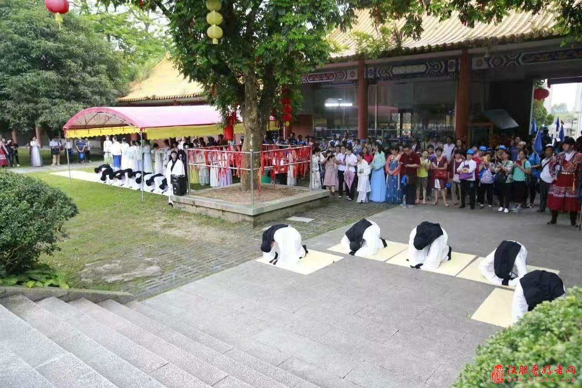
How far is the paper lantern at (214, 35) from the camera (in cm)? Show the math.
Edge pixels: (214, 24), (214, 44)
True span ≈ 33.1 cm
Apparent span = 44 − 24 = 20 px
Focal length ≈ 450 px
Depth = focal length × true span / apparent span = 450 × 33.1 / 20 = 744.8 cm
